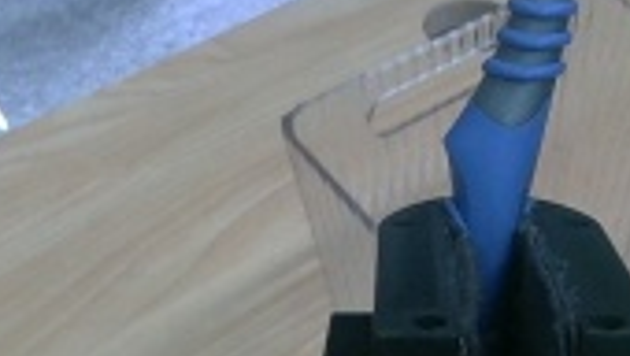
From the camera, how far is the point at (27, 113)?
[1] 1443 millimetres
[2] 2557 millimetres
1
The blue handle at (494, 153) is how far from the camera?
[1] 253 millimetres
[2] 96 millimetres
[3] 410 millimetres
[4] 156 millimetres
2
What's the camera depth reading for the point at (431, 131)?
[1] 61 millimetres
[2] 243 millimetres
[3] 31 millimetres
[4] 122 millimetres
2
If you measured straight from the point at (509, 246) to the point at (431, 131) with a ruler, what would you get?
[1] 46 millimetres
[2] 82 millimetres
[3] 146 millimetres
3
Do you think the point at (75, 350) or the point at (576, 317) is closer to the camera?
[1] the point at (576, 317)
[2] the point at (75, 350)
1
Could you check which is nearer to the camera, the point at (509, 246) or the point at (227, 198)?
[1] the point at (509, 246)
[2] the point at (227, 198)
1
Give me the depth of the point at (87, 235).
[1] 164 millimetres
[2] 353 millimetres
2
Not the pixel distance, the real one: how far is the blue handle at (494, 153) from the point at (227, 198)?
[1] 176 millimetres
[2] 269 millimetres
2
